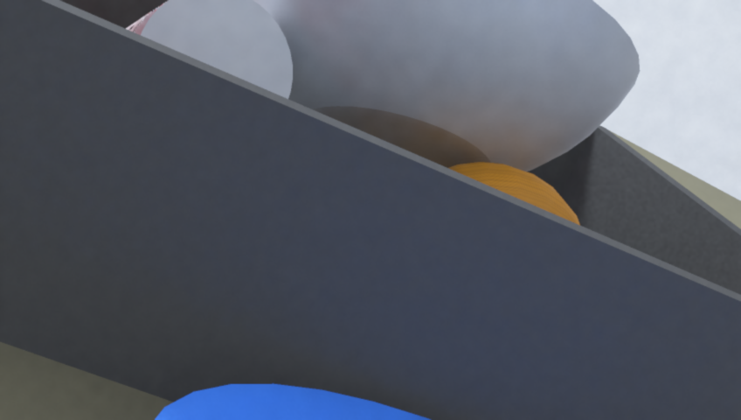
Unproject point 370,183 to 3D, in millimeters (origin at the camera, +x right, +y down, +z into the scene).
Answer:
(0, -6, 378)

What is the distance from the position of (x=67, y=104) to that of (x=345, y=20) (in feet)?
0.454

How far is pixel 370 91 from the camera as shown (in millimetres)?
486

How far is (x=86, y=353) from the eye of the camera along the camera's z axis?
37.5 centimetres

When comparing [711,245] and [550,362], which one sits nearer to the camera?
[550,362]

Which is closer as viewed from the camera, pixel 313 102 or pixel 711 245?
pixel 313 102

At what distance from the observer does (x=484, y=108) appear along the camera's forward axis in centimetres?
48.6

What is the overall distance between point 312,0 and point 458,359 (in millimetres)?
132

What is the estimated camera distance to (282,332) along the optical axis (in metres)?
0.385

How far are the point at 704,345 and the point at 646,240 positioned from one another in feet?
0.613

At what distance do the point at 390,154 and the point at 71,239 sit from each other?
0.245 feet

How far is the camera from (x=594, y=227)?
0.637 m

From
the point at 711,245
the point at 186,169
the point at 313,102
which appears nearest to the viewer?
the point at 186,169

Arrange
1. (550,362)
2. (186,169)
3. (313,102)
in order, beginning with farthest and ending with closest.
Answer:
(313,102), (550,362), (186,169)

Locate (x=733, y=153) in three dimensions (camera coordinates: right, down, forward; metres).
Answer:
(0.727, -0.113, 3.292)

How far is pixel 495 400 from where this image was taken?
405mm

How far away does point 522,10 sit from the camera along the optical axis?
0.471 metres

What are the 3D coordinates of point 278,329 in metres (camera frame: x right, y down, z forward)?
(-0.022, 0.028, 0.385)

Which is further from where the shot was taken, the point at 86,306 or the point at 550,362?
the point at 550,362

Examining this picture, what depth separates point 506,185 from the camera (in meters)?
0.484

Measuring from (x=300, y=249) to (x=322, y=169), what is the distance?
0.065ft

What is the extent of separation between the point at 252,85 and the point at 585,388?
11.5 cm

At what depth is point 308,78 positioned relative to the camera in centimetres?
49.5
